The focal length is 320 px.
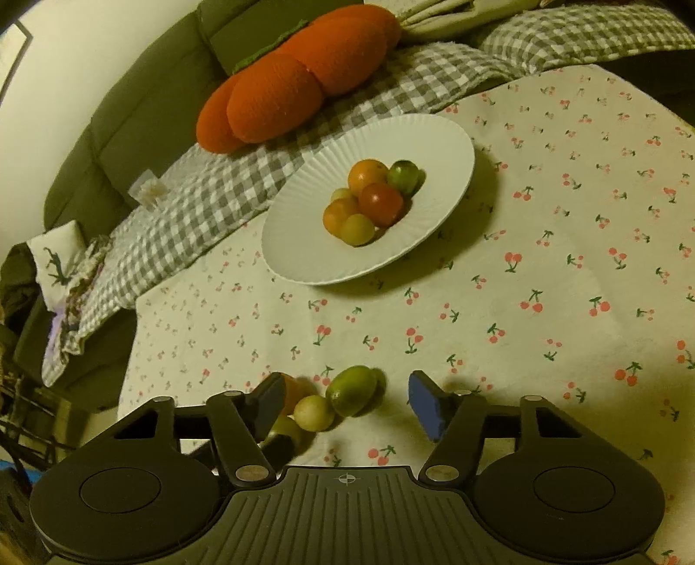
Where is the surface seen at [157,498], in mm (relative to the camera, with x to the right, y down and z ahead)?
(-35, 36, 43)

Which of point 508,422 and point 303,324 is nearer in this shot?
point 508,422

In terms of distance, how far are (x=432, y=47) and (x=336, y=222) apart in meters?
0.36

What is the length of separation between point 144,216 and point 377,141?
707mm

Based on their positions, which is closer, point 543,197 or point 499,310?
point 499,310

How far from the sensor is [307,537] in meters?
0.04

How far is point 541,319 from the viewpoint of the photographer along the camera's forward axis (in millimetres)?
167

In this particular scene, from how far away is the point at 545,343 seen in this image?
15.8cm

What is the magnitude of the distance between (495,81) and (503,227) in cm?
21.5

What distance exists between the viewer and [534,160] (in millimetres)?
228

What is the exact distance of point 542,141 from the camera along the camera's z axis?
0.761ft

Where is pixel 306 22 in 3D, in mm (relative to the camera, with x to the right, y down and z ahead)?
(-62, -410, 346)

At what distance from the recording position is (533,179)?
218 mm

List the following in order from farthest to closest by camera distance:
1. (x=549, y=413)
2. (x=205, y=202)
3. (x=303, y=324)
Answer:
1. (x=205, y=202)
2. (x=303, y=324)
3. (x=549, y=413)

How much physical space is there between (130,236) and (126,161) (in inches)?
13.93

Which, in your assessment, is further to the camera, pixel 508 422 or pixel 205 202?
pixel 205 202

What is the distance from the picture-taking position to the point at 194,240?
0.44 meters

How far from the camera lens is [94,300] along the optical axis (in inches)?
23.79

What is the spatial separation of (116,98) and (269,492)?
125.4cm

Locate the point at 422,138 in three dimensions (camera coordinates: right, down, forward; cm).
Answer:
(7.0, -15.2, 27.3)

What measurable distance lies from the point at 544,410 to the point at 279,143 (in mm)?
426

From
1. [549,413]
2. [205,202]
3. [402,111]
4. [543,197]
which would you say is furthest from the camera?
[205,202]

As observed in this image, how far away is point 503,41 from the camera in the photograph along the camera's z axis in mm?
322
